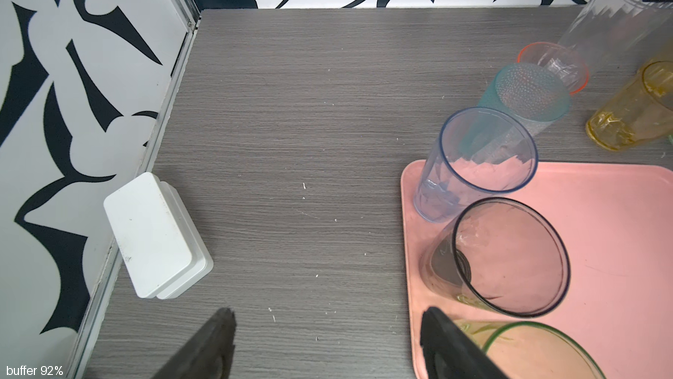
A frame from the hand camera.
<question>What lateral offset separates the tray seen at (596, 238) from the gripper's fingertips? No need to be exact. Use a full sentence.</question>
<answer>The horizontal offset in the image from the tool tip to the tray seen at (596, 238) is 0.35 m right.</answer>
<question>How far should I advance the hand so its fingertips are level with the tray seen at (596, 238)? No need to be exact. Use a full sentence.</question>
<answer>In the gripper's forward direction, the gap from the tips to the tray seen at (596, 238) measures 0.19 m.</answer>
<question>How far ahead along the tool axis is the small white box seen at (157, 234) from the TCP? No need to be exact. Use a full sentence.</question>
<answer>The axial distance from the jaws to the small white box seen at (157, 234) is 0.18 m.</answer>
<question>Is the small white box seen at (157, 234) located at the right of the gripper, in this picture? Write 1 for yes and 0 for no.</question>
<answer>0</answer>
